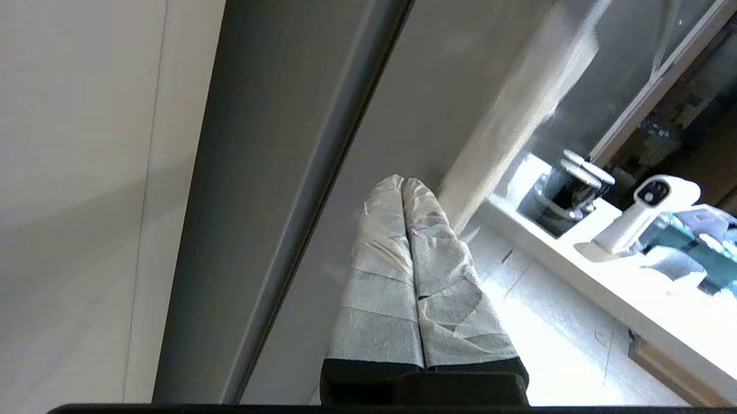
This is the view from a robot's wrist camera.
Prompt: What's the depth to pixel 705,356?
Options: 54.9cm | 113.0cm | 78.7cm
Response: 54.9cm

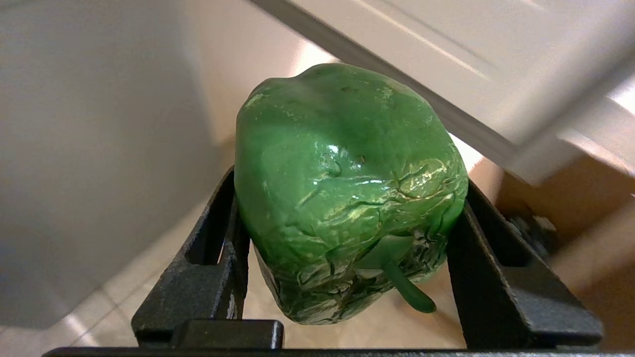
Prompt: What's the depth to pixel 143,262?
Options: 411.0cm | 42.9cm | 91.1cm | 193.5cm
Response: 91.1cm

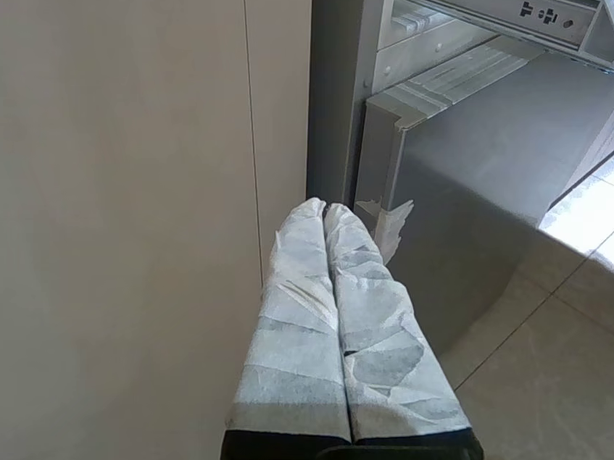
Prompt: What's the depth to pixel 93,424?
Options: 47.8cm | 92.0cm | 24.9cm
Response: 47.8cm

